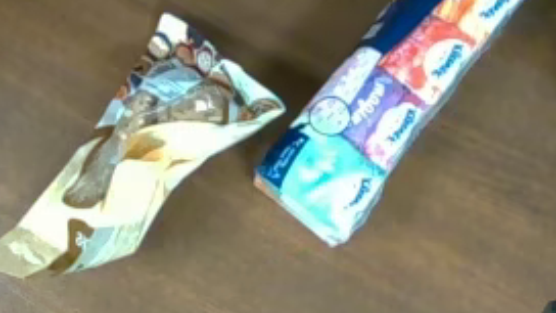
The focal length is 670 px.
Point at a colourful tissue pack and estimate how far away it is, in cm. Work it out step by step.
Pixel: (334, 156)
Endpoints: (369, 32), (450, 93)
Apparent size = √((450 - 369)² + (93 - 32)²) = 101 px
Real size ≈ 6.7 cm
Depth = focal length · real size / apparent size = 670 · 6.7 / 101 = 44.4 cm
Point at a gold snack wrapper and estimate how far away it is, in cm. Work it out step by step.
Pixel: (189, 107)
Endpoints: (60, 272), (226, 59)
Apparent size = √((226 - 60)² + (272 - 59)²) = 270 px
Real size ≈ 17.6 cm
Depth = focal length · real size / apparent size = 670 · 17.6 / 270 = 43.7 cm
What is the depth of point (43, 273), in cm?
42.1
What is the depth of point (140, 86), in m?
0.465
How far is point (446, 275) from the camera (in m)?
0.457
